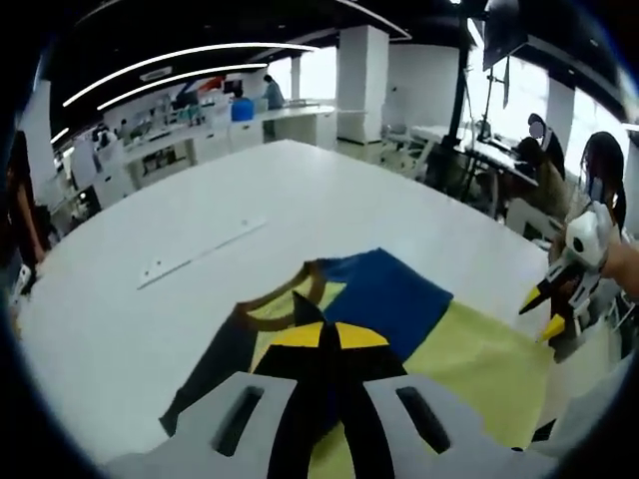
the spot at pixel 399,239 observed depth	14.9 inches
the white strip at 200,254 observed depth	13.1 inches
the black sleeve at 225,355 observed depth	7.8 inches
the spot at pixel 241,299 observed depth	10.5 inches
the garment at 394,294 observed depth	10.6 inches
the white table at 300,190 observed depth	20.7 inches
